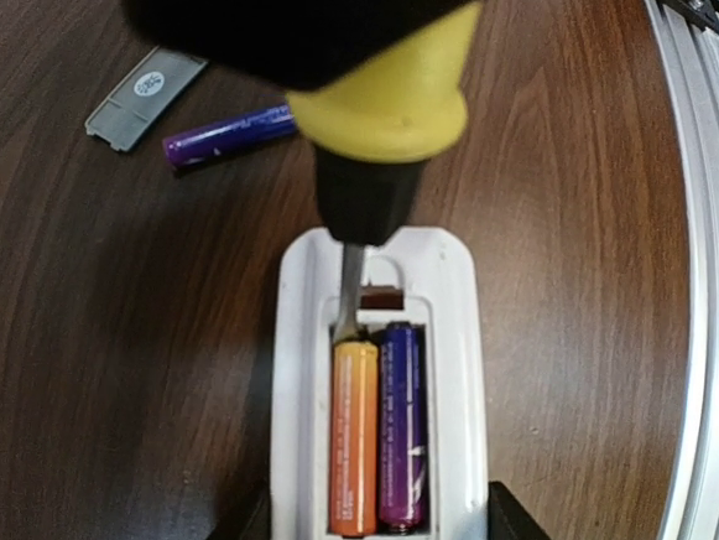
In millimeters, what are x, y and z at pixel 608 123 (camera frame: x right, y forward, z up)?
(107, 151, 65)

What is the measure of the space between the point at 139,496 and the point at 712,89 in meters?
0.35

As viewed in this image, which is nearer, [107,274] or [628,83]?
[107,274]

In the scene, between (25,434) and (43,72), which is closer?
(25,434)

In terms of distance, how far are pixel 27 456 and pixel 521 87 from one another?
21.7 centimetres

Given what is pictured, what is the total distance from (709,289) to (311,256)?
0.17 meters

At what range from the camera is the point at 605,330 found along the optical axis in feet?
0.41

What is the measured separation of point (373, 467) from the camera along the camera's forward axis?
0.08m

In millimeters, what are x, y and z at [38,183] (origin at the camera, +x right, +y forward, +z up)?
(-109, 112, 30)

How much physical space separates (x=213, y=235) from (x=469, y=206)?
0.08 metres

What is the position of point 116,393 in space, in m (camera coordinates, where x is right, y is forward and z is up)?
(-0.068, 0.100, -0.034)

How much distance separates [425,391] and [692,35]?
1.020 ft

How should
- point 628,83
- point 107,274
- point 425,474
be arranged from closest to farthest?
point 425,474 < point 107,274 < point 628,83

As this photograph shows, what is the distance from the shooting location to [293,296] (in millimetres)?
99

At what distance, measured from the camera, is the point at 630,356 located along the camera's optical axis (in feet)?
0.41

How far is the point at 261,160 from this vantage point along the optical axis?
0.406 feet

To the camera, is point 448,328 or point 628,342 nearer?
point 448,328

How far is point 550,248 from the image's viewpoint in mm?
130

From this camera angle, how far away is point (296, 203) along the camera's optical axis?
12.2 centimetres

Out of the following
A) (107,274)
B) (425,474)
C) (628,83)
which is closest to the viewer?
(425,474)

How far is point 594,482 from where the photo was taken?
0.363ft

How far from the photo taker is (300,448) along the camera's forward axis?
3.33 inches

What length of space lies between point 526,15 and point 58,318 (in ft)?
0.74
